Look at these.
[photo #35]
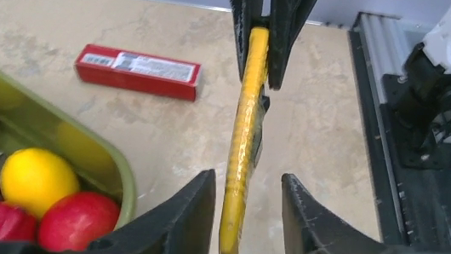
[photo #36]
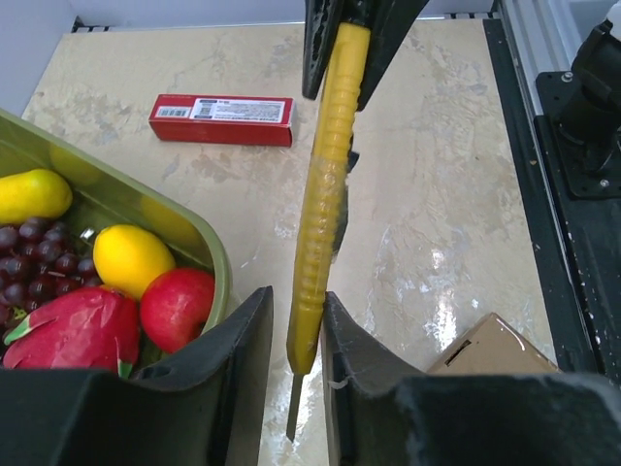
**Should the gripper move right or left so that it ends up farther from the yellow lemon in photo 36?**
right

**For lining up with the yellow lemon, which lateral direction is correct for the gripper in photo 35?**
left

